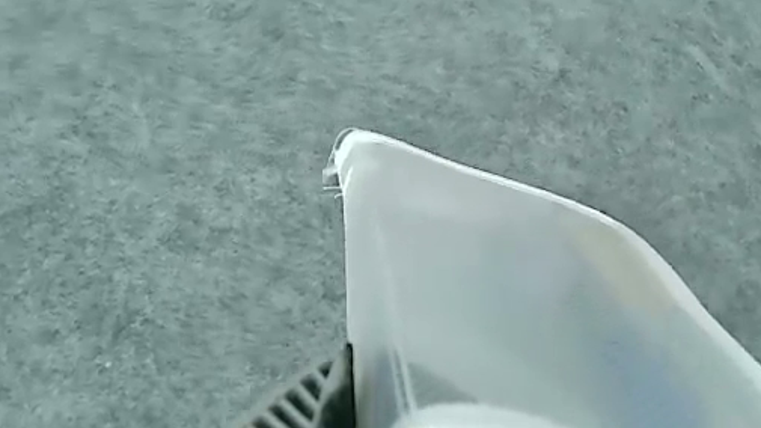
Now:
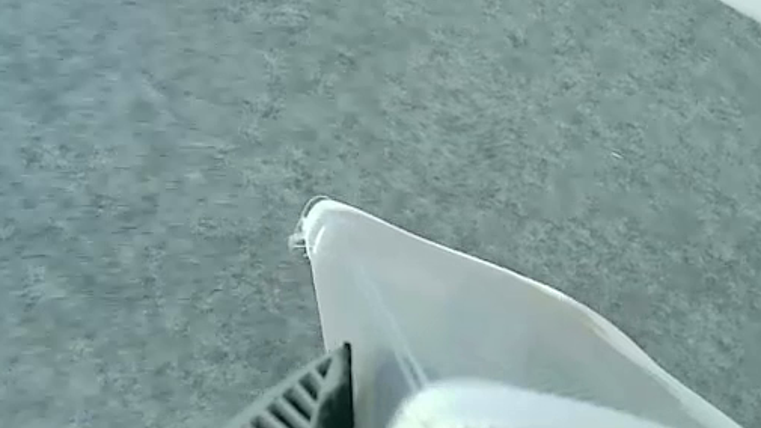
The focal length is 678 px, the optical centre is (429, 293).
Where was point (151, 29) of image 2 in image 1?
out of view
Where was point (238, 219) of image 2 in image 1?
[26, 189]
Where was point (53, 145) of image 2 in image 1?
out of view
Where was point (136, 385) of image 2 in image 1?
out of view
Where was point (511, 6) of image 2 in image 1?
out of view
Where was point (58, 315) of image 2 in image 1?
out of view
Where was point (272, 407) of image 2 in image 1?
on the gripper
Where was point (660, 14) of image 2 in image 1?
out of view
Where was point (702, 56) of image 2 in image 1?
out of view
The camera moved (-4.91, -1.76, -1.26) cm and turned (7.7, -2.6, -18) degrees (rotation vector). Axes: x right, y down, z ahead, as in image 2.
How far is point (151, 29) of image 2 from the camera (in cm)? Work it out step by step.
Same point in image 1: out of view, so can't triangulate
Estimated depth ≈ 32.2 cm
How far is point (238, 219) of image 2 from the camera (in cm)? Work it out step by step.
Same point in image 1: (26, 189)
Lens distortion: small
Corrected for the turn = (26, 189) rotated by (-7.7, 2.6, 18) degrees = (110, 172)
Disparity in x = 110 − 238 = -128 px
Pixels from centre = 110 − 429 = -319 px
Depth = (focal length × move right − pixels from centre × move ahead) ÷ disparity = (678 × (-4.91) − (-319) × (-1.26)) ÷ (-128) = (-3328.98 − 401.94) ÷ (-128) = -3730.92 ÷ (-128) = 29.1 cm
